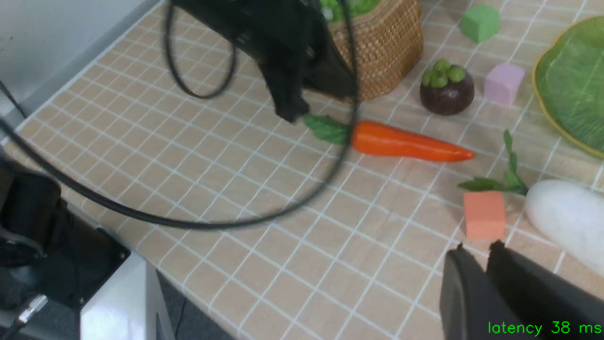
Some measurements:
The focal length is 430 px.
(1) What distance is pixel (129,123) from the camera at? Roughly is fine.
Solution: 731 mm
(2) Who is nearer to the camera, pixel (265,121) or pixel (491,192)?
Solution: pixel (491,192)
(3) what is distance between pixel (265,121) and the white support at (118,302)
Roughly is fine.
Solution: 311 mm
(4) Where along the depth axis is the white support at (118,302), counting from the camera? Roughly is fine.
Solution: 520 mm
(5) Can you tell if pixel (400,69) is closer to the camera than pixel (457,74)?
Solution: no
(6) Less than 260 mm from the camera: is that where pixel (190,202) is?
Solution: no
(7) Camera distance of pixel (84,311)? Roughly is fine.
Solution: 526 mm
